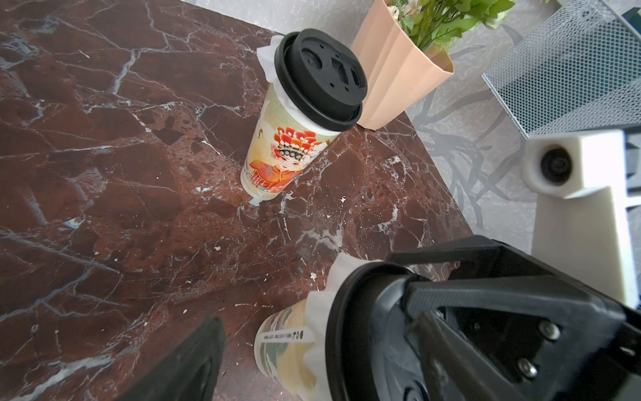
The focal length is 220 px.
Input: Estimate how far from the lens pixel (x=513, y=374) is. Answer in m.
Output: Roughly 0.116 metres
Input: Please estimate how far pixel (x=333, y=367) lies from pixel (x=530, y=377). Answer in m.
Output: Roughly 0.099 metres
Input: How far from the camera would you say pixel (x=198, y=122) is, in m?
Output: Roughly 0.313 metres
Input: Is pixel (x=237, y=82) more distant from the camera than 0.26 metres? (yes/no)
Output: Yes
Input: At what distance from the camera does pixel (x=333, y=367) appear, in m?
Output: Roughly 0.101 metres
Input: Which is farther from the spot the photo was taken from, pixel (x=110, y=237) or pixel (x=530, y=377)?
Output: Pixel (x=110, y=237)
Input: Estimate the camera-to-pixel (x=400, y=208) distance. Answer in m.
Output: Roughly 0.481 metres
